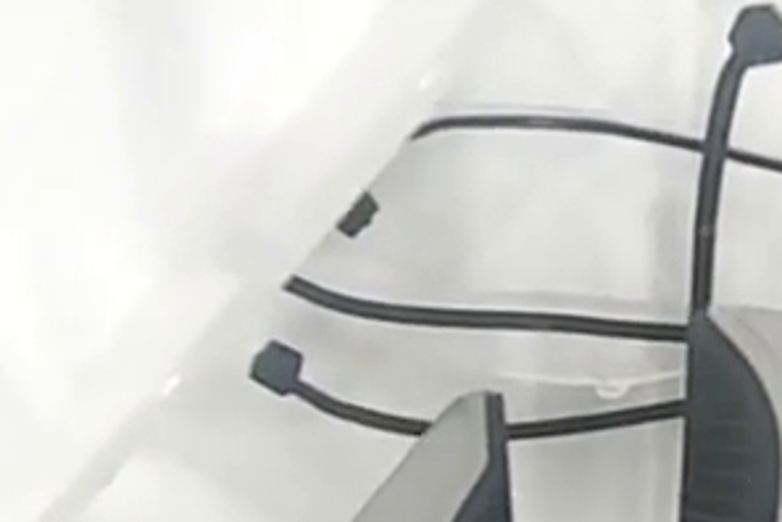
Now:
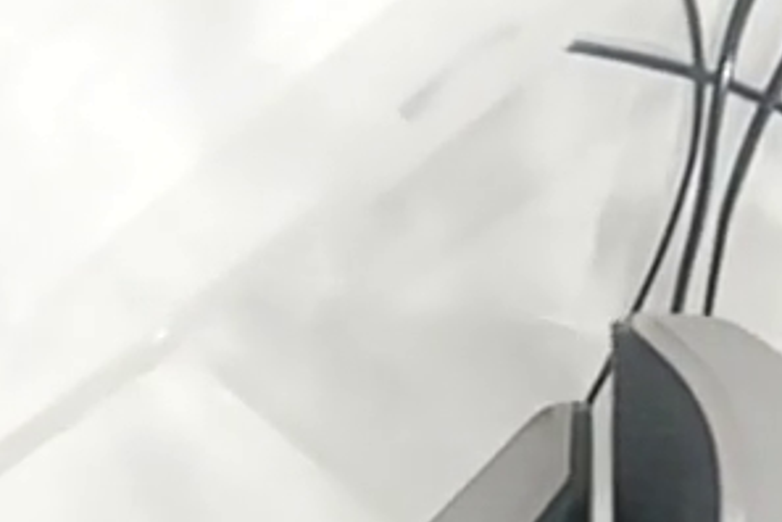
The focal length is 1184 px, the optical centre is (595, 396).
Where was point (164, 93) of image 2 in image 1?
[109, 208]
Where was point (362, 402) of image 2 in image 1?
[338, 472]
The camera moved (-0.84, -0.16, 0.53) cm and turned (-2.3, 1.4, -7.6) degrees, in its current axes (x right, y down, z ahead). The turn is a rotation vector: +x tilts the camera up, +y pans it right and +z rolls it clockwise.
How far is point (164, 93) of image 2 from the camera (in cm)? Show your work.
Same point in image 1: (109, 208)
Lens distortion: small
Without the rotation = (109, 208) rotated by (2.3, -1.4, 7.6) degrees = (104, 91)
Disparity in x = 104 - 164 = -60 px
Pixels from centre = 104 - 595 = -491 px
Depth = (focal length * move right - pixels from centre * move ahead) / disparity = (1184 * (-0.84) - (-491) * 0.53) / (-60) = (-994.56 - (-260.23)) / (-60) = -734.33 / (-60) = 12.2 cm
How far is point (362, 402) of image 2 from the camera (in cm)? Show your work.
Same point in image 1: (338, 472)
Lens distortion: small
Without the rotation = (338, 472) rotated by (2.3, -1.4, 7.6) degrees = (303, 388)
Disparity in x = 303 - 362 = -59 px
Pixels from centre = 303 - 595 = -292 px
Depth = (focal length * move right - pixels from centre * move ahead) / disparity = (1184 * (-0.84) - (-292) * 0.53) / (-59) = (-994.56 - (-154.76)) / (-59) = -839.8 / (-59) = 14.2 cm
